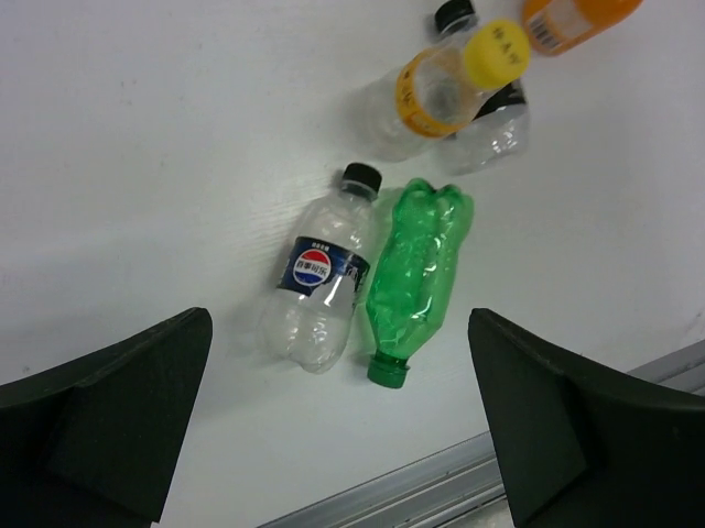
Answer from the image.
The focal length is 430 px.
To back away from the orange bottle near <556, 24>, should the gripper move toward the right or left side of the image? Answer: Left.
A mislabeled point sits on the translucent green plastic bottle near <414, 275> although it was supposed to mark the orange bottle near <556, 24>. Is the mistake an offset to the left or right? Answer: Left.
